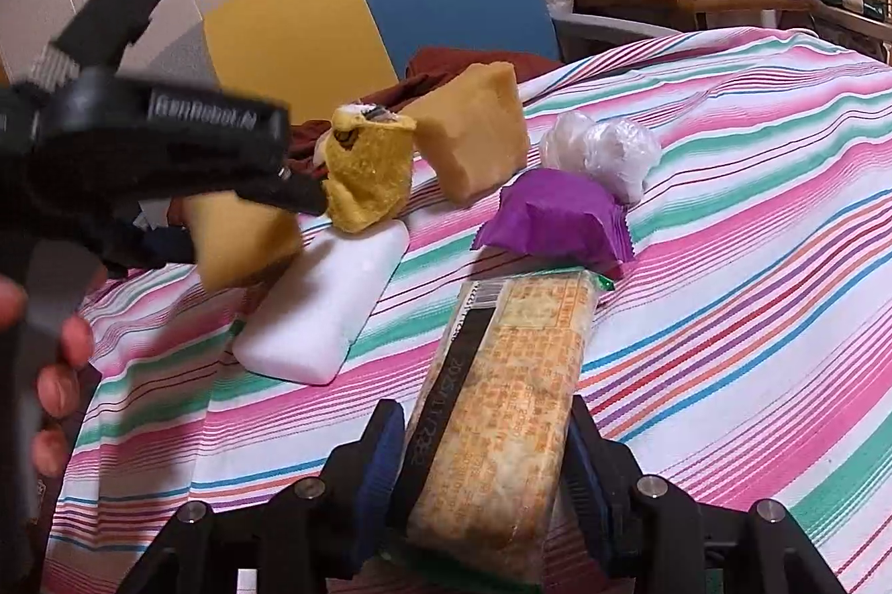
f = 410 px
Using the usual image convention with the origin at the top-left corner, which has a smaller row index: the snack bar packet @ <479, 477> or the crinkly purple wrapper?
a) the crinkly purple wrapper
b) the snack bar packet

a)

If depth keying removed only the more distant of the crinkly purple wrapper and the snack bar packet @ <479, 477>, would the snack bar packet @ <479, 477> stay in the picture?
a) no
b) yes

b)

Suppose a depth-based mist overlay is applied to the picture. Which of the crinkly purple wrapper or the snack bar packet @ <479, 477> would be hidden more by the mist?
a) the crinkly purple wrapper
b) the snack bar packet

a)

